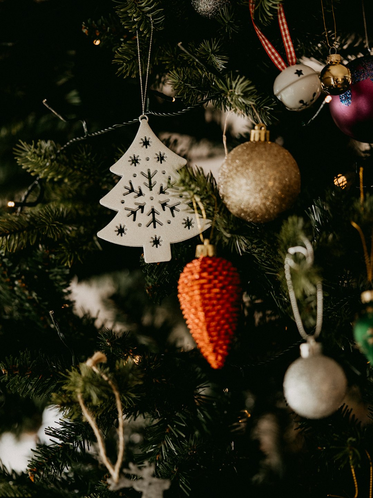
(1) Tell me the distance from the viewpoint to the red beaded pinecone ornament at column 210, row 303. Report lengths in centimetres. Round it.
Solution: 33 cm.
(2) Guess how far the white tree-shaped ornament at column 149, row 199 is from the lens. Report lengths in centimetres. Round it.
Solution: Estimated at 40 cm.
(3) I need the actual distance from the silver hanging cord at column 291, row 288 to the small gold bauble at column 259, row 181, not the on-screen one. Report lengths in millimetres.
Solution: It's about 76 mm.
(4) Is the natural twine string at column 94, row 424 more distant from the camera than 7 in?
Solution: Yes
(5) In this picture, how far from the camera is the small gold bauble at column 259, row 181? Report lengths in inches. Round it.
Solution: Close to 13 in.
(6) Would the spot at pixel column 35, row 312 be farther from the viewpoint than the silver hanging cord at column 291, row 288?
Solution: Yes
